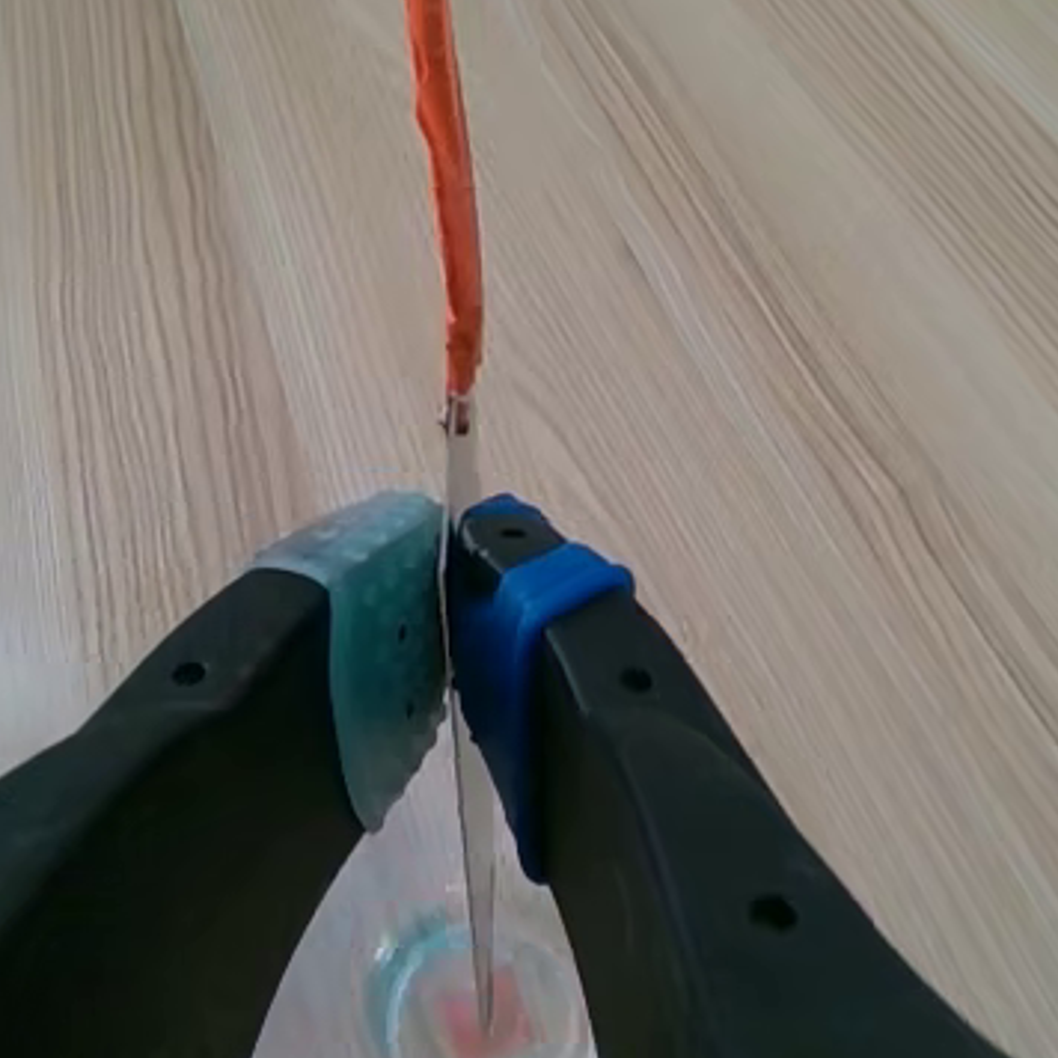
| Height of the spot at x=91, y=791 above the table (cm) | 24.7 |
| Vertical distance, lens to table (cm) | 31.7 |
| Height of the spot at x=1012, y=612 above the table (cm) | 0.0 |
